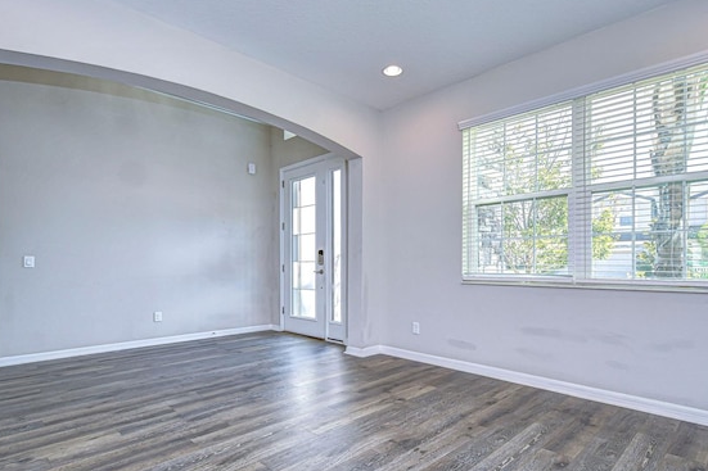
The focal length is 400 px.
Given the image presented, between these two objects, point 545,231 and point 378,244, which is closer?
point 545,231

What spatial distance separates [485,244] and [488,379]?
1241 millimetres

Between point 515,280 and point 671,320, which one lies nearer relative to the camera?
point 671,320

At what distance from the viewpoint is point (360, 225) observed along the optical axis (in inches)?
183

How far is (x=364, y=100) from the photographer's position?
14.9 feet

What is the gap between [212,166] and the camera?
582 cm

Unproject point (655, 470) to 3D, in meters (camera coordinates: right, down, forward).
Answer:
(1.56, 1.22, 2.05)

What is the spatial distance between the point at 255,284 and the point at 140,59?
3.82 meters

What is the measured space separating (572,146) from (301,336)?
162 inches

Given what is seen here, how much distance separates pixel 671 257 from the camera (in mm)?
2775

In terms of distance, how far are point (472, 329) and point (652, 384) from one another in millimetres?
1443

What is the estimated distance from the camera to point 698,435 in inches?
95.8

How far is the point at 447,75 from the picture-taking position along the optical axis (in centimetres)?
391

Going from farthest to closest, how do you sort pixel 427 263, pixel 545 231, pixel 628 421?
pixel 427 263, pixel 545 231, pixel 628 421

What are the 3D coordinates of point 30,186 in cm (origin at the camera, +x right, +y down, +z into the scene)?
(-350, -52, 443)

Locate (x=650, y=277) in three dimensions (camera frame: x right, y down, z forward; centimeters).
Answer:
(211, 30, 285)

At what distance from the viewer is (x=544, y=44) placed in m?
3.36

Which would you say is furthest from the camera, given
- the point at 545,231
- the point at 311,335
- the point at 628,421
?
the point at 311,335

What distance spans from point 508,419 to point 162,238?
4.57 metres

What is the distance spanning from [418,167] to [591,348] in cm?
239

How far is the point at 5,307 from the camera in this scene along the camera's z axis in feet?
13.9

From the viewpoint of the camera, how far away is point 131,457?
2.23m

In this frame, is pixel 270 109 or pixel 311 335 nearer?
pixel 270 109
